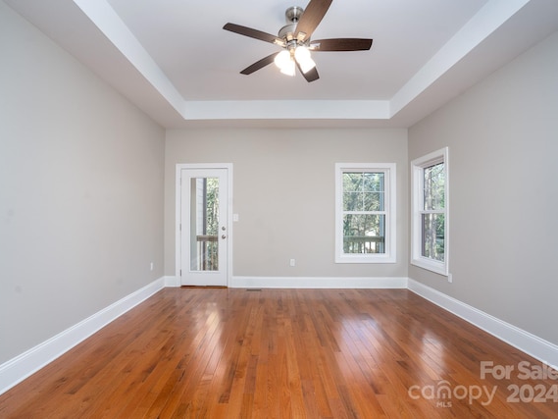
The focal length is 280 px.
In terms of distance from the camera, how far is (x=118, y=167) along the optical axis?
10.5ft

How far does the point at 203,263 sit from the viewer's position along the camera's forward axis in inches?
181

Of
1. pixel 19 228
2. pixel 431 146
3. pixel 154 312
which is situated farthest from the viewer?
pixel 431 146

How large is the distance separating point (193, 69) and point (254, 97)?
1024 mm

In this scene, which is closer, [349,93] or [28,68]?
[28,68]

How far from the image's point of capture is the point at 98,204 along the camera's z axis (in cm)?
284

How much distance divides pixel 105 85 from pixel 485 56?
3.76 metres

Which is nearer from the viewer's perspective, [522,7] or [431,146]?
[522,7]

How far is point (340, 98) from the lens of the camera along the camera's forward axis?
4.08 meters

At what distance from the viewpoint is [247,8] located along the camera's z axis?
2282 mm

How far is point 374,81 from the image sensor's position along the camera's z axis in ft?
11.8

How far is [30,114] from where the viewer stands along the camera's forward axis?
2030 mm

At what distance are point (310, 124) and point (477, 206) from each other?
8.05 feet

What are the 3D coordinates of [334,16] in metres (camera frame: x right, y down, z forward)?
(0.47, -1.64, 2.40)

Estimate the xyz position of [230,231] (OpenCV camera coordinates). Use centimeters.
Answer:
(-80, 36, 456)

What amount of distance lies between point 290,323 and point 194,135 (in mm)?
3277

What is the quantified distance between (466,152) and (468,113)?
0.44 metres

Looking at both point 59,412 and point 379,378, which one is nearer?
point 59,412

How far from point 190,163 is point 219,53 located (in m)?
2.06

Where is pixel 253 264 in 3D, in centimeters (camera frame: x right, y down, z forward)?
(-43, 90, 458)

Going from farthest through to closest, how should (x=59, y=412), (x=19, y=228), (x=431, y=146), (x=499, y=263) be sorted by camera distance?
(x=431, y=146)
(x=499, y=263)
(x=19, y=228)
(x=59, y=412)

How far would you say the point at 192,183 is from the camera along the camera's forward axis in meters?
4.60

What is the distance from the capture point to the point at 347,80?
3530 millimetres
